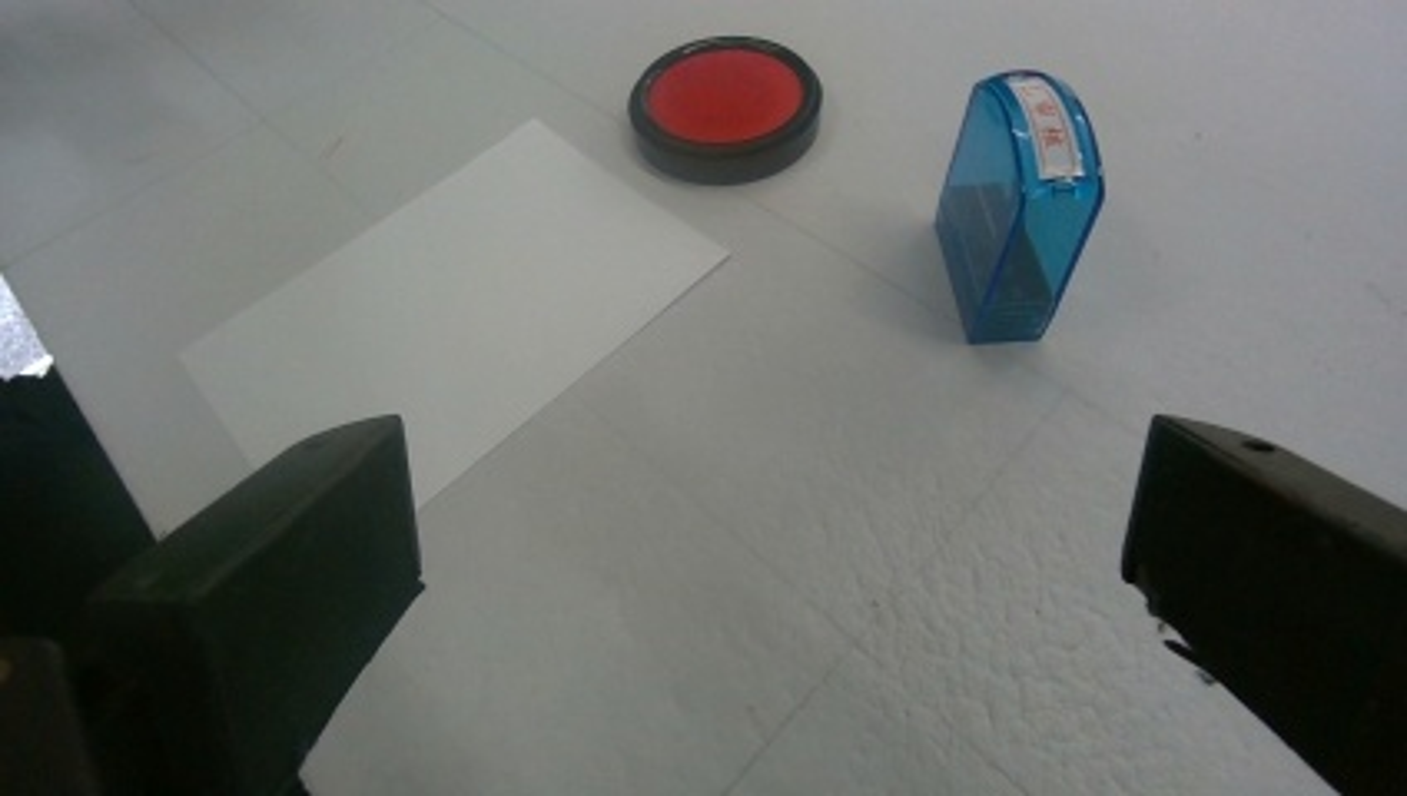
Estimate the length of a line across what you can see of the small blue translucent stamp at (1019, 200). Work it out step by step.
Actual span: about 6.8 cm
Endpoints: (977, 341), (1056, 81)
Apparent span = sqrt((1056 - 977)^2 + (341 - 81)^2) = 272 px
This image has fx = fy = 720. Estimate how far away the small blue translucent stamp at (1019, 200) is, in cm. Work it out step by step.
Depth = focal length * actual span / apparent span = 720 * 6.8 / 272 = 18.0 cm
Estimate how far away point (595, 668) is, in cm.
16.9
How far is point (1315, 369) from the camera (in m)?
0.19
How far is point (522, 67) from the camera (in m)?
0.30
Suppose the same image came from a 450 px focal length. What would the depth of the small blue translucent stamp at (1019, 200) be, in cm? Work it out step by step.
Depth = focal length * actual span / apparent span = 450 * 6.8 / 272 = 11.2 cm
